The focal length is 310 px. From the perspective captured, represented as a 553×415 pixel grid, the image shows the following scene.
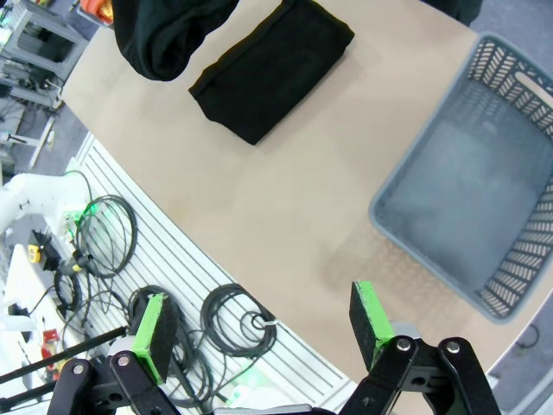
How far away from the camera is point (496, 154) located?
387 mm

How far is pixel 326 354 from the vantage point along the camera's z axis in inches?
18.43

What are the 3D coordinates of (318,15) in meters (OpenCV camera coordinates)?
(0.067, -0.315, 0.426)

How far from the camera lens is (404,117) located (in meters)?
0.44

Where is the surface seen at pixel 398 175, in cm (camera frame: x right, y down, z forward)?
(15.4, -4.9, 37.3)

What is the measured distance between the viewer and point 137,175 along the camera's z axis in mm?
600

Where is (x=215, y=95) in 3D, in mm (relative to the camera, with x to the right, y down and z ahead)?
(-100, -199, 493)

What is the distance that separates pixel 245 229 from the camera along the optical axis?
0.52 m

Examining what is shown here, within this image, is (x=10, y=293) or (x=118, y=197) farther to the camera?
(x=10, y=293)

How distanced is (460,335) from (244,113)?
1.600ft

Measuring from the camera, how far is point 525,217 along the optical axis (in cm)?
36.9

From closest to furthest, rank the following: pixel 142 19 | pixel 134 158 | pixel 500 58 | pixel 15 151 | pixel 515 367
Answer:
pixel 142 19, pixel 500 58, pixel 134 158, pixel 515 367, pixel 15 151

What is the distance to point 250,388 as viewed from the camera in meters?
0.64

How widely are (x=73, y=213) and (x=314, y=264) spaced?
725mm

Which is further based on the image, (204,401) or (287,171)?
(204,401)

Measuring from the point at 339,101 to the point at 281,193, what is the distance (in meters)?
0.17

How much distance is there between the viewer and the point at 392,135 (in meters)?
0.44

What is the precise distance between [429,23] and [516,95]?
19.3 centimetres

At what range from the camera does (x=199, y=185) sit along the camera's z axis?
21.63 inches

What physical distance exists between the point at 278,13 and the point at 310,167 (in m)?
0.27

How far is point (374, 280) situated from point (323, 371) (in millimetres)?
290

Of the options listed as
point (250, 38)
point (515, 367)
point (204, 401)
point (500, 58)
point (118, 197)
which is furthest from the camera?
point (515, 367)
